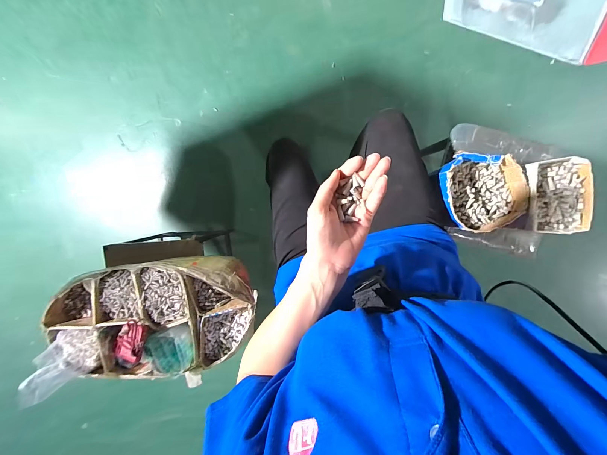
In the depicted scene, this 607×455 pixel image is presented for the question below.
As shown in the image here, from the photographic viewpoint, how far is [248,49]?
1.072 m

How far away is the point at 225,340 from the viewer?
2.351 feet

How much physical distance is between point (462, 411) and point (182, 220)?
1.137 metres

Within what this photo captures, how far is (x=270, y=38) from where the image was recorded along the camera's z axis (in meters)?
1.060

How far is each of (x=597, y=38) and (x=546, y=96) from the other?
1.060 meters

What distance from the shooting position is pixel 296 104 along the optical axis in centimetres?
105.2

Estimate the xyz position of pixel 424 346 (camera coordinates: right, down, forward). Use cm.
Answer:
(10.2, 10.1, 22.6)

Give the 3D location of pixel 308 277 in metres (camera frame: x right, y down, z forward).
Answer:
(0.006, 0.058, 0.312)

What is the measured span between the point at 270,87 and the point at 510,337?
110.4 cm

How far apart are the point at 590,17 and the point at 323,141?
2.965 feet

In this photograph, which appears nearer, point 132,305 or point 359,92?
point 132,305

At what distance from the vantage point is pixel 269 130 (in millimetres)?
1075

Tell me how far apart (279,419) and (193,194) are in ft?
3.395

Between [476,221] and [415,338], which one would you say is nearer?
[415,338]

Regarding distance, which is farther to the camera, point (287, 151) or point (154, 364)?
point (154, 364)

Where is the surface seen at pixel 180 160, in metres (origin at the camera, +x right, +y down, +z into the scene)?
(-0.499, -0.273, 1.085)

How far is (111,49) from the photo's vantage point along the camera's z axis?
1121 millimetres

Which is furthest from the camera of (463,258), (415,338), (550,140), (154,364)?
(550,140)

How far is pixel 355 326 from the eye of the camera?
0.268 metres

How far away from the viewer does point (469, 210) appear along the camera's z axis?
0.561 metres

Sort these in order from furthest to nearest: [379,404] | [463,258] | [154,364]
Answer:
1. [463,258]
2. [154,364]
3. [379,404]

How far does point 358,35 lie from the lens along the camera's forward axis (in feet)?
3.278

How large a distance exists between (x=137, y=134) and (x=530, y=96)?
5.344 feet
